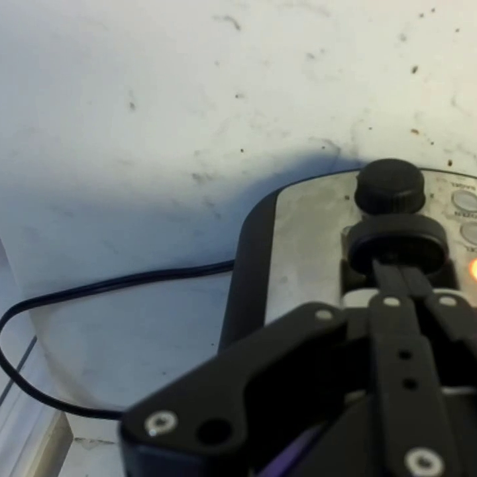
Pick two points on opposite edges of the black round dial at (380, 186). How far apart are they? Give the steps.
Real size ≈ 2.7 cm
Edges: (356, 188), (424, 184)
Apparent size = √((424 − 356)² + (188 − 184)²) = 68 px
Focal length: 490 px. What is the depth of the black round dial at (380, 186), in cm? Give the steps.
Distance from the camera = focal length × real size / apparent size = 490 × 2.7 / 68 = 19.5 cm
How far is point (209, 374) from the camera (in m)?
0.098
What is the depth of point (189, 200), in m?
0.263
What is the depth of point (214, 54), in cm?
21.1
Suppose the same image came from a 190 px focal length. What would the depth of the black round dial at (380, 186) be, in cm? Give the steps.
Distance from the camera = focal length × real size / apparent size = 190 × 2.7 / 68 = 7.5 cm
